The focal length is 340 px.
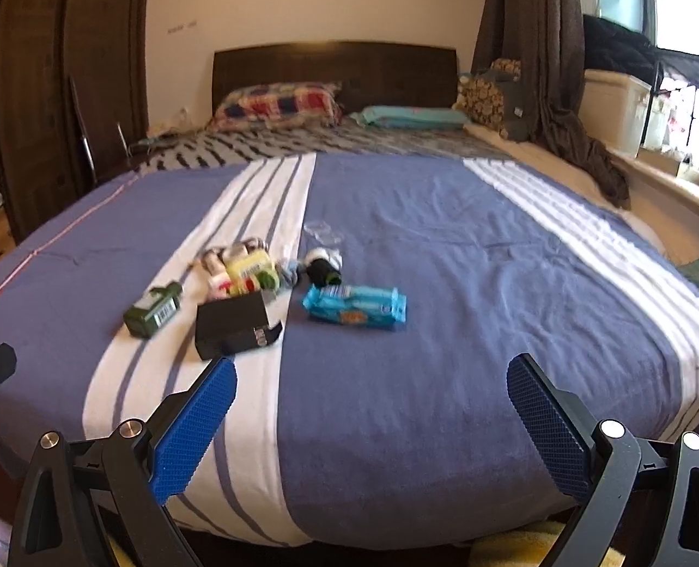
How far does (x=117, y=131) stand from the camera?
1468mm

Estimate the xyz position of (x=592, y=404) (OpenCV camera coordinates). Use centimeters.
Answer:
(22.4, 11.7, 23.8)

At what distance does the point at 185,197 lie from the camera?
2.258ft

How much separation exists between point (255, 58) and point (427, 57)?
1.022 m

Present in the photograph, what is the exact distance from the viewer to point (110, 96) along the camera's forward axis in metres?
1.354

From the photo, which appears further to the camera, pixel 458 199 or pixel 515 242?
pixel 458 199

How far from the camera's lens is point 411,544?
26.1 cm

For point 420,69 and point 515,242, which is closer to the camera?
point 515,242

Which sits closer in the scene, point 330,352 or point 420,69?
point 330,352

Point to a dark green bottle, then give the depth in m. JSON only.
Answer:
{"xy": [153, 309], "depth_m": 0.311}

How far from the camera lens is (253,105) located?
1448mm

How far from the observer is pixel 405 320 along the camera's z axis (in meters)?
0.330

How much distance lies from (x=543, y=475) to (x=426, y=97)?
6.534 feet

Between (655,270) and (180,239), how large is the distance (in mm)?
828

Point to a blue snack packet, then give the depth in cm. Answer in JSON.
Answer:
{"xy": [354, 307], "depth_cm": 31.8}

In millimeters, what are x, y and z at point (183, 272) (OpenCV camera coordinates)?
(-228, -13, 421)

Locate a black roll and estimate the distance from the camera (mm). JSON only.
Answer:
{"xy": [323, 269], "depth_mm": 377}

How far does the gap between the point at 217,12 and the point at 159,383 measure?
2.212 metres

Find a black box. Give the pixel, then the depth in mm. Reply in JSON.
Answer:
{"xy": [232, 326], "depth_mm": 293}

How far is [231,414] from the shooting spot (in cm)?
24.4

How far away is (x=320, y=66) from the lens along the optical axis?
1636 millimetres

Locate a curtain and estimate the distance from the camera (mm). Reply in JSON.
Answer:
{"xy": [539, 45], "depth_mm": 1038}
